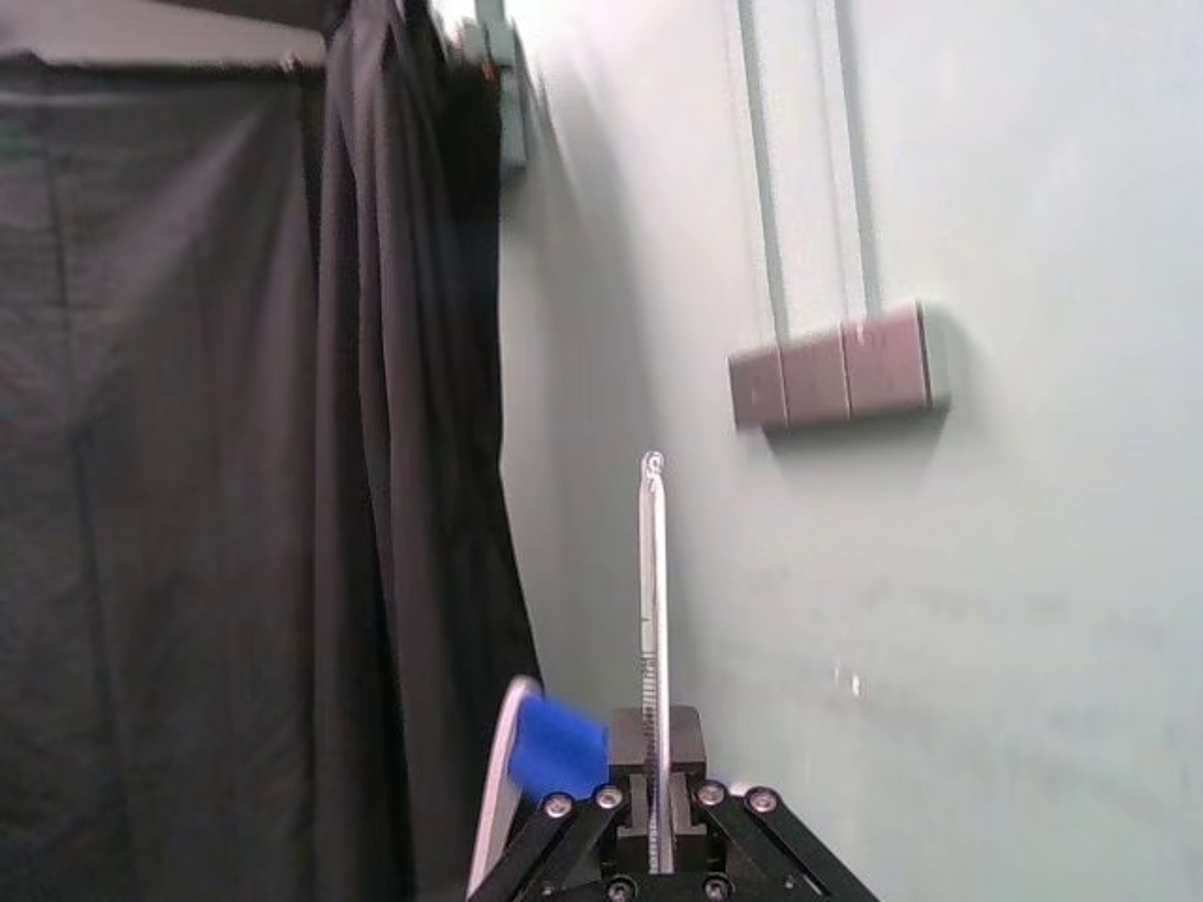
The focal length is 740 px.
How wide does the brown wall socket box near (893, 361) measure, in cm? 8.9 centimeters.
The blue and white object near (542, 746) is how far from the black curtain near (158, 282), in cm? 104.0 centimeters.
